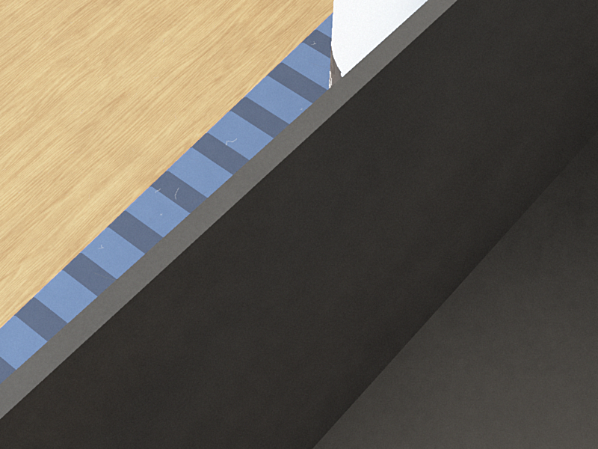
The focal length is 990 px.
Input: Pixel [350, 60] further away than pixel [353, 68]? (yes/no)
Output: Yes.
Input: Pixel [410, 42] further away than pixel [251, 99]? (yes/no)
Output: No.
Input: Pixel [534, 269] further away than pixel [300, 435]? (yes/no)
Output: Yes.
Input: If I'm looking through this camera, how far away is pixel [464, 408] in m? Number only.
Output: 0.412
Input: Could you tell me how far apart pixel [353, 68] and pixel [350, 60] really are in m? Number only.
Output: 0.131
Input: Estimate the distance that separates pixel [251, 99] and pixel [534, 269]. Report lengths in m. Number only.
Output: 0.165
